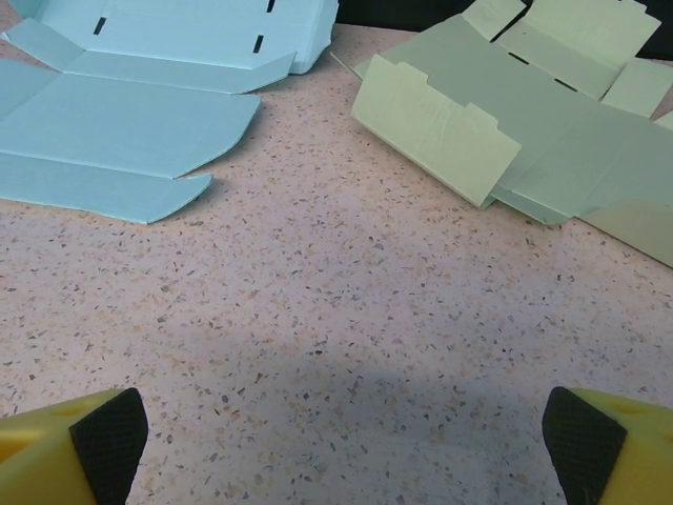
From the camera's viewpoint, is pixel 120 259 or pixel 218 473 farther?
pixel 120 259

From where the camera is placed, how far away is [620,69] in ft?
1.09

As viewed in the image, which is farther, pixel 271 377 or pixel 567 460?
pixel 271 377

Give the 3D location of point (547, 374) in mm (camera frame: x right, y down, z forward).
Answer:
(92, 51, 179)

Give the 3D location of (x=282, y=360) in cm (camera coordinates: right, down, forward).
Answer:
(-2.4, 4.5, 18.0)

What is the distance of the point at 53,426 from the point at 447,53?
356mm

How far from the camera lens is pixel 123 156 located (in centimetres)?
26.4

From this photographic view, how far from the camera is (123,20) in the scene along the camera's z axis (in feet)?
1.19

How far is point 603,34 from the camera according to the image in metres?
0.34

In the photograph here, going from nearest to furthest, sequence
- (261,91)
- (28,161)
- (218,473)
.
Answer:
(218,473) < (28,161) < (261,91)

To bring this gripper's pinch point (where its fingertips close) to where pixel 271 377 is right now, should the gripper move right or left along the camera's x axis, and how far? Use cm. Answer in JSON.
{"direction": "left", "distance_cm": 3.0}

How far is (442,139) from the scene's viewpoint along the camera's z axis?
0.22 metres

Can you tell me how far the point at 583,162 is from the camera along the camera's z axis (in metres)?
0.27

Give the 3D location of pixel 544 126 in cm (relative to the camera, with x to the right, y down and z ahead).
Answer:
(14.9, -9.4, 29.5)

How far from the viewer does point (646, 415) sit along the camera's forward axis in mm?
74

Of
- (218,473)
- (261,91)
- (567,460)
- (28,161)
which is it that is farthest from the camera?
(261,91)

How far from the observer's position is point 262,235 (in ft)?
0.74

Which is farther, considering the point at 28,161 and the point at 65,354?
the point at 28,161

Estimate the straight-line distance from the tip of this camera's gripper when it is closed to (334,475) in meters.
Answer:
0.07

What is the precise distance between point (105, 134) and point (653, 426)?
0.32 m

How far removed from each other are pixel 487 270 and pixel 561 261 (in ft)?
0.14

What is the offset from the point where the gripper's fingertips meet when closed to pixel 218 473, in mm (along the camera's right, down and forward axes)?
(-46, 46, 58)

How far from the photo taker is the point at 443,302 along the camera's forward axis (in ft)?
0.66

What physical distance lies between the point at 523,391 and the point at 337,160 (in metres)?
0.17

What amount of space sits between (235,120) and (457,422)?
9.45 inches

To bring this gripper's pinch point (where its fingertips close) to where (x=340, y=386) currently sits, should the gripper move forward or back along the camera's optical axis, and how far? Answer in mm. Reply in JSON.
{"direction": "forward", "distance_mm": 80}

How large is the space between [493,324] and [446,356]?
0.099 ft
